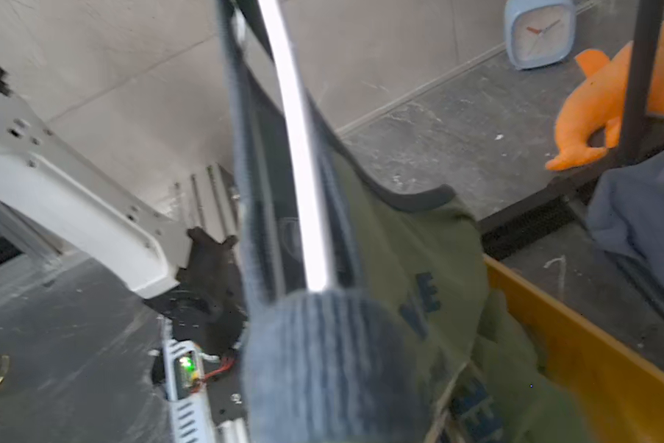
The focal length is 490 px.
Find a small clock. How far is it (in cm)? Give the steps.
Pixel: (537, 5)
Edge pixels: (505, 31), (574, 18)
Size in the image = sqrt((574 - 505)^2 + (31 - 18)^2) = 70 px
Real size ≈ 9.3 cm
Distance = focal length * real size / size in the image = 490 * 9.3 / 70 = 65.1 cm
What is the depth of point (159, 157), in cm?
76.3
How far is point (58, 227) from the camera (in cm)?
40.4
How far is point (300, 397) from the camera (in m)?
0.065
